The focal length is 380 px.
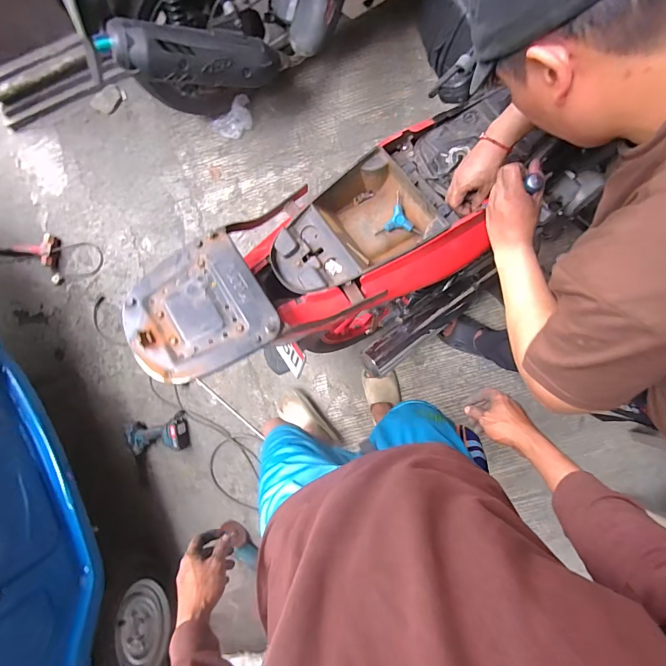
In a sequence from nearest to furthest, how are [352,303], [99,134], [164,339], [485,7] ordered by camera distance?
[485,7] < [164,339] < [352,303] < [99,134]

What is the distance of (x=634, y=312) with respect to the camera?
339mm

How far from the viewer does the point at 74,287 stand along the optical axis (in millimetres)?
1589

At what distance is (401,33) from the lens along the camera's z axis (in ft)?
4.76

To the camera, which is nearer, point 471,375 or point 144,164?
point 471,375

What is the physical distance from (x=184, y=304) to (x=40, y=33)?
5.256 feet

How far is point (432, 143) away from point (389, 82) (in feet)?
2.89

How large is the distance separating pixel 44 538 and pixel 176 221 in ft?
3.76

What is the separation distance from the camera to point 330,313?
2.325 feet

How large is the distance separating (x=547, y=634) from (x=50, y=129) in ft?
7.30

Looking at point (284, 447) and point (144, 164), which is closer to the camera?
point (284, 447)

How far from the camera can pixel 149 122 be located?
1600 mm

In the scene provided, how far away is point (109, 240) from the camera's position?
1.55 metres

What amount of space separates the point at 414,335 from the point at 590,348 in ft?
2.29

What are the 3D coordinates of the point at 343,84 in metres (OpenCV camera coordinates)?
(0.043, -0.990, 1.502)

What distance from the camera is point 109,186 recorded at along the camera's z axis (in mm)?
1605

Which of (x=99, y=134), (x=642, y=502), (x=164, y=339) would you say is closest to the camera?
(x=164, y=339)

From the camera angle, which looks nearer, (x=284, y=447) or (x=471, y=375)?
(x=284, y=447)

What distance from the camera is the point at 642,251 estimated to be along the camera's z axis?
0.33m

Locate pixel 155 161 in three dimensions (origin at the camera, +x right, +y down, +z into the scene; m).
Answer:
(-0.756, -0.732, 1.609)

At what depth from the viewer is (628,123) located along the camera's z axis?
364mm

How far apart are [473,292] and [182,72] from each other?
1.03m

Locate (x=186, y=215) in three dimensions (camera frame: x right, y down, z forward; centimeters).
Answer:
(-59.3, -47.5, 152.4)
